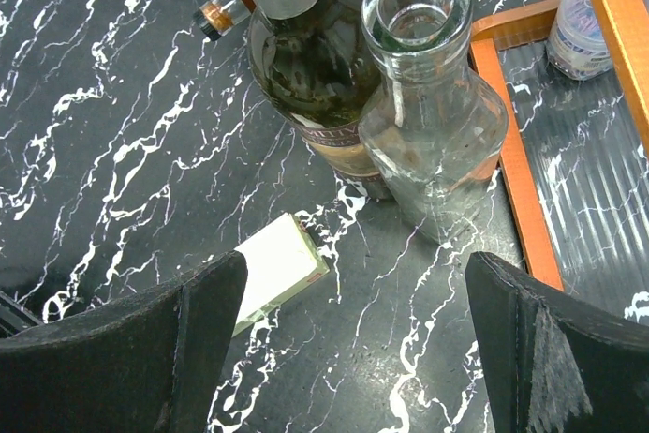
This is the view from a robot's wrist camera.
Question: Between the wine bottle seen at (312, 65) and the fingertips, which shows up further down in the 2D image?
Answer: The fingertips.

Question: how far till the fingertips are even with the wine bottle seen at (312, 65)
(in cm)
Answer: Approx. 7.5 centimeters.

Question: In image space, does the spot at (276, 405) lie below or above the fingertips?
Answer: Below.

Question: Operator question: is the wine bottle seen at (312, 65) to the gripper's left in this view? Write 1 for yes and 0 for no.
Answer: 1

